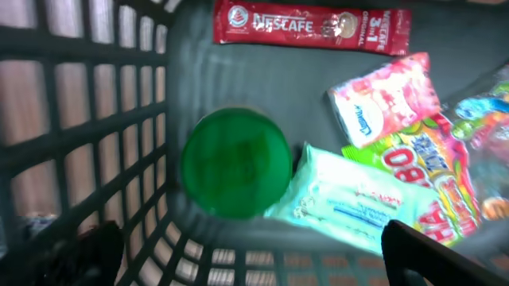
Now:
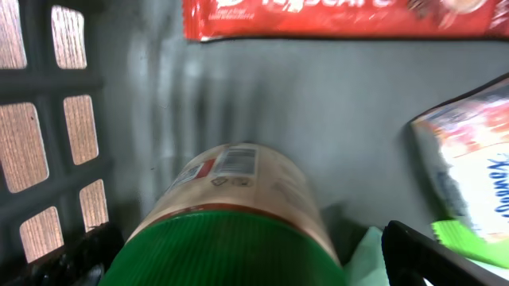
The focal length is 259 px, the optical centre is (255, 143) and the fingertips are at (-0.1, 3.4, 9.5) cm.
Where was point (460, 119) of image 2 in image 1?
[343, 86]
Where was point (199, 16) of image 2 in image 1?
[220, 31]
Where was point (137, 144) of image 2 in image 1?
[180, 99]
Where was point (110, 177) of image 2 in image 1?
[167, 114]
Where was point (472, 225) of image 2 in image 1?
[351, 140]
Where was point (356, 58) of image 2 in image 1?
[299, 56]
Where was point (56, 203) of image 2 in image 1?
[139, 122]
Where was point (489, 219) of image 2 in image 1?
[358, 136]
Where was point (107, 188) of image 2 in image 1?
[166, 119]
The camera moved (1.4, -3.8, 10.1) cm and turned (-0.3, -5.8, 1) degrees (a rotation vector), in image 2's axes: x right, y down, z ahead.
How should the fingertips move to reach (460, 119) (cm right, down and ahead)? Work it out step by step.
Match in image 1: (343, 86)
Lens distortion: small
Corrected for the turn = (343, 86) rotated by (0.3, 5.8, -1) degrees = (372, 80)
Disparity in x = 372 - 460 = -88 px
Pixels from centre = 372 - 255 = 117 px
Depth = (focal length * move right - pixels from centre * move ahead) / disparity = (259 * 1.4 - 117 * 10.1) / (-88) = (362.6 - 1181.7) / (-88) = -819.1 / (-88) = 9.3 cm
Right of the camera ≈ 7.5 cm
Down from the camera ≈ -0.9 cm
From the fingertips = (right, down, depth) - fingertips = (7.5, -0.9, 9.3) - (-0.1, 3.4, 9.5) = (7.6, -4.3, -0.2) cm
Between the fingers? no
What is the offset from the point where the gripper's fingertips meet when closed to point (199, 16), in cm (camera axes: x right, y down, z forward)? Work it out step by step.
Match in image 1: (220, 31)
Lens distortion: small
Corrected for the turn = (220, 31) rotated by (0.3, 5.8, -1) degrees = (244, 31)
Disparity in x = 244 - 199 = 45 px
Pixels from centre = 244 - 255 = -11 px
Depth = (focal length * move right - pixels from centre * move ahead) / disparity = (259 * 1.4 - (-11) * 10.1) / 45 = (362.6 - (-111.1)) / 45 = 473.7 / 45 = 10.5 cm
Right of the camera = (x - centre x) * depth / focal length = (199 - 255) * 10.5 / 259 = -2.3 cm
Down from the camera = (y - centre y) * depth / focal length = (16 - 143) * 10.5 / 259 = -5.1 cm
From the fingertips = (right, down, depth) - fingertips = (-2.3, -5.1, 10.5) - (-0.1, 3.4, 9.5) = (-2.2, -8.5, 1.0) cm
Between the fingers? no
